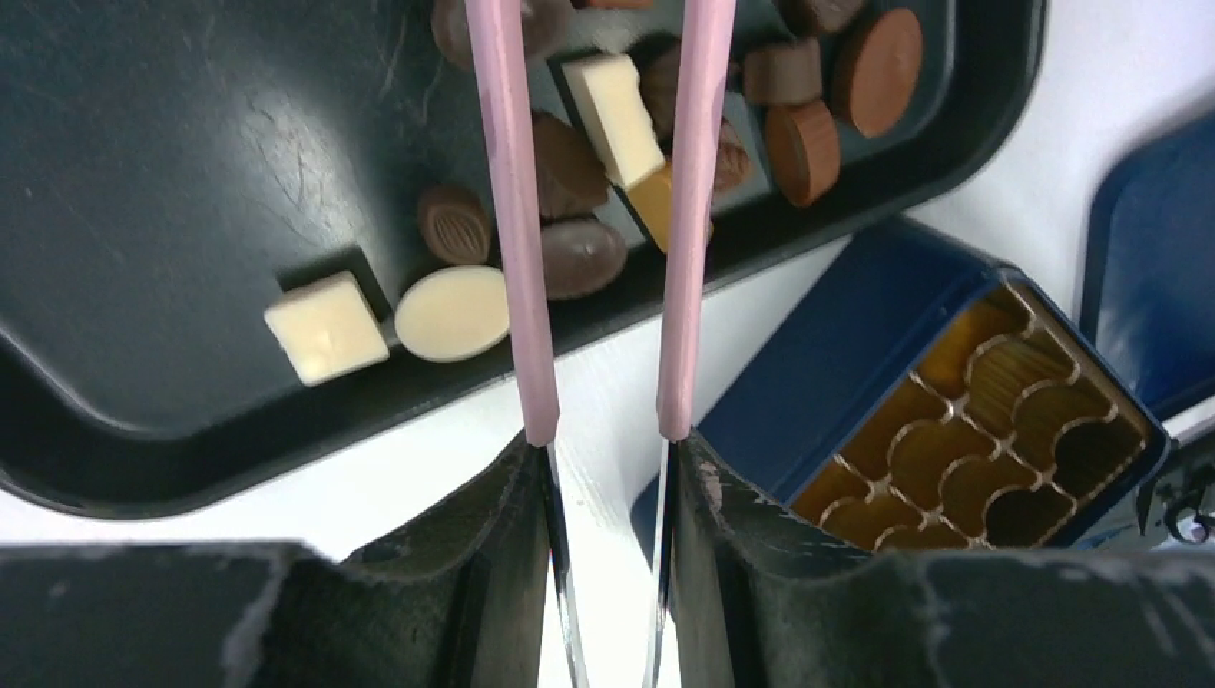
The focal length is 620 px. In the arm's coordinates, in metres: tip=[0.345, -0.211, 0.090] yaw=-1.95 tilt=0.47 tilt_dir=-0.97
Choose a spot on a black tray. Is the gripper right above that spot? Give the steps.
Black tray: at (234, 132)
Spot straight below the gripper: (557, 314)
Gap right in the picture ≈ -0.083 m
Gap up in the picture ≈ 0.060 m
Picture right, in the arm's axes = (cos(yaw), sin(yaw)) = (cos(-1.95), sin(-1.95)) = (-0.370, -0.929)
Picture up, in the arm's axes = (-sin(yaw), cos(yaw)) = (0.929, -0.370)
Move = gap right * picture right + gap up * picture up = -0.083 * (-0.370, -0.929) + 0.060 * (0.929, -0.370) = (0.086, 0.055) m
Target = tip + move = (0.345, -0.211) + (0.086, 0.055) = (0.431, -0.156) m
Distance to move = sqrt(0.086^2 + 0.055^2) = 0.102 m
Lined up (within 0.02 m)? 0.102 >= 0.02, so no
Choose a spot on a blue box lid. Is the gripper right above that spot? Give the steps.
Blue box lid: at (1149, 271)
Spot straight below the gripper: (557, 314)
Gap right in the picture ≈ 0.297 m
Gap up in the picture ≈ -0.025 m (measured parallel to the ground, though from here the point appears above the landing spot)
Picture right, in the arm's axes = (cos(yaw), sin(yaw)) = (cos(-1.95), sin(-1.95)) = (-0.370, -0.929)
Picture up, in the arm's axes = (-sin(yaw), cos(yaw)) = (0.929, -0.370)
Move = gap right * picture right + gap up * picture up = 0.297 * (-0.370, -0.929) + (-0.025) * (0.929, -0.370) = (-0.133, -0.267) m
Target = tip + move = (0.345, -0.211) + (-0.133, -0.267) = (0.212, -0.478) m
Distance to move = sqrt((-0.133)^2 + (-0.267)^2) = 0.298 m
Lined up (within 0.02 m)? 0.298 >= 0.02, so no
